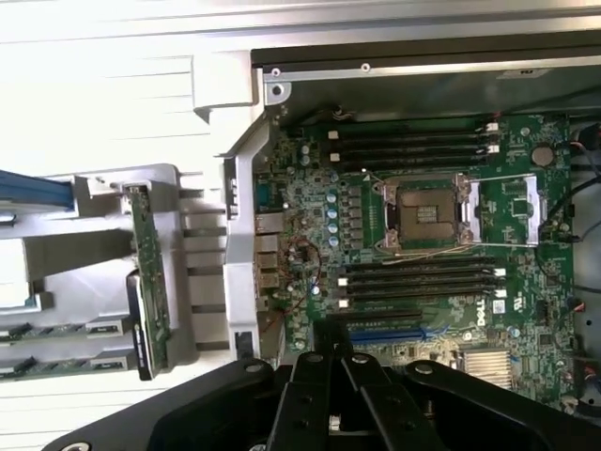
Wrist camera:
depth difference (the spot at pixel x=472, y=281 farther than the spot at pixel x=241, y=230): 13cm.
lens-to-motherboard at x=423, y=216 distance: 36cm.
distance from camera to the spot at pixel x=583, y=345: 37cm.
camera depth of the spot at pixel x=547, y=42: 20cm.
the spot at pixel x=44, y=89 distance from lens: 38cm.
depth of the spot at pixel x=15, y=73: 38cm.
